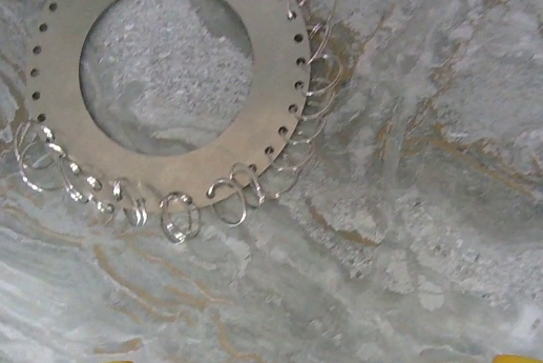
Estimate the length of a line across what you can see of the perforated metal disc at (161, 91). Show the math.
Actual span ≈ 13.5 cm
Edges: (27, 91), (300, 91)
Apparent span = 300 − 27 = 273 px
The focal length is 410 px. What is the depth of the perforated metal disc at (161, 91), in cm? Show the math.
Distance = focal length × actual span ÷ apparent span = 410 × 13.5 ÷ 273 = 20.3 cm
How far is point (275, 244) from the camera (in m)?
0.193
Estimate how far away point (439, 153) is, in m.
0.193
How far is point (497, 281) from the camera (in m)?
0.189
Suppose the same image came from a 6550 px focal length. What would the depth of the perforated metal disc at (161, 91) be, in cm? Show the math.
Distance = focal length × actual span ÷ apparent span = 6550 × 13.5 ÷ 273 = 323.9 cm
